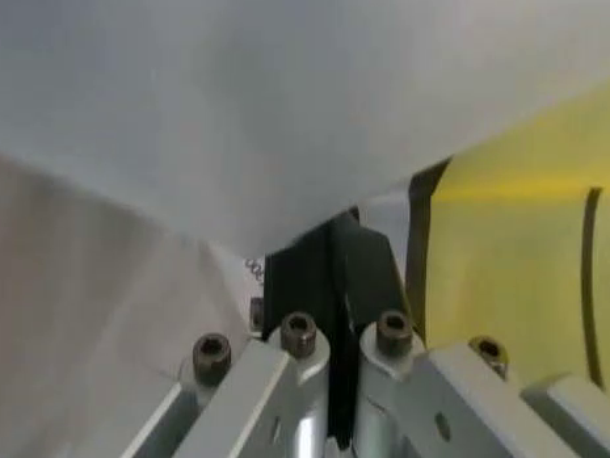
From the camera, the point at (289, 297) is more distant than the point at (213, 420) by 0.03 m.
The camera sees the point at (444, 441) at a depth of 0.07 m.
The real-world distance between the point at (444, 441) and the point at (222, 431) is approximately 0.04 m.
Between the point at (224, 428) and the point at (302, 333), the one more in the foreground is the point at (224, 428).
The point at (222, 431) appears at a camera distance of 0.07 m.
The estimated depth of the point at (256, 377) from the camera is 0.07 m.
